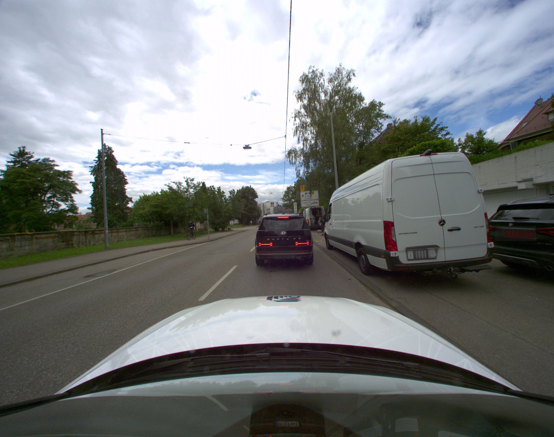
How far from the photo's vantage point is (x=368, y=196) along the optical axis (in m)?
4.77

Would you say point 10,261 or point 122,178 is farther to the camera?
point 122,178

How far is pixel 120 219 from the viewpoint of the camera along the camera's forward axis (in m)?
46.9

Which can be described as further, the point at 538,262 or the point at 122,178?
the point at 122,178

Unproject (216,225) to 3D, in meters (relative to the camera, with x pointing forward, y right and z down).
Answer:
(32.95, -10.26, 1.24)

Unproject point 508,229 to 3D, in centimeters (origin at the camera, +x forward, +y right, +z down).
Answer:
(435, 478, 25)

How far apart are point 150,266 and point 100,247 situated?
10455 mm

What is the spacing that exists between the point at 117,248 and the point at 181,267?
10.7m

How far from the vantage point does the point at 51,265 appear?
9.18 metres

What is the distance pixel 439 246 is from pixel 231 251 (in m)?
8.41

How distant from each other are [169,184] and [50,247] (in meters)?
10.3

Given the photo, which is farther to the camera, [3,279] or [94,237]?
[94,237]

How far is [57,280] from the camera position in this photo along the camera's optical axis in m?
6.82

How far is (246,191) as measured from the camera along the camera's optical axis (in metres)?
59.3

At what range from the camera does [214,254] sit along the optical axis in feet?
32.0

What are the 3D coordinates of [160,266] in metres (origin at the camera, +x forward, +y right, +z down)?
(7.78, -4.52, 1.84)

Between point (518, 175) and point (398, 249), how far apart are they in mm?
8426

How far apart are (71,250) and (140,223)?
13883 mm

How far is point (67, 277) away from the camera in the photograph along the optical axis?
7.23 metres

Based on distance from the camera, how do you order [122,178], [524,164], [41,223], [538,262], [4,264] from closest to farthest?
[538,262] < [524,164] < [4,264] < [41,223] < [122,178]

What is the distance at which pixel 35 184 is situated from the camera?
1330 inches

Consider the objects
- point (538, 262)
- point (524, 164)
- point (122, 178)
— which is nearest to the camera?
point (538, 262)

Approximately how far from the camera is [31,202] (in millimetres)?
33115
